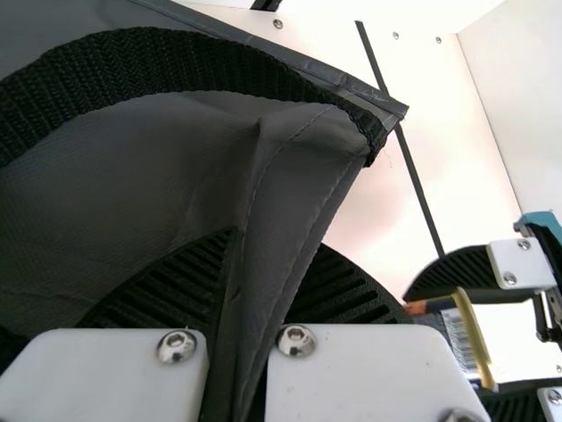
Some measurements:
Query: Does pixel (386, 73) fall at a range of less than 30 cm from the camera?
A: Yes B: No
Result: B
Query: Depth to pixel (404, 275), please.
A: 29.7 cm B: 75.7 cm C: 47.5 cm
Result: C
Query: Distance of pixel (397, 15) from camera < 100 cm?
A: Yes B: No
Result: A
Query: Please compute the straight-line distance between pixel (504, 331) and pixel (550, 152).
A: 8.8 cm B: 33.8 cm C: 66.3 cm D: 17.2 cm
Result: B
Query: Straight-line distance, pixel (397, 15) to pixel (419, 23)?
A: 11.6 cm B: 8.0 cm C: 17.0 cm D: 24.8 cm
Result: B
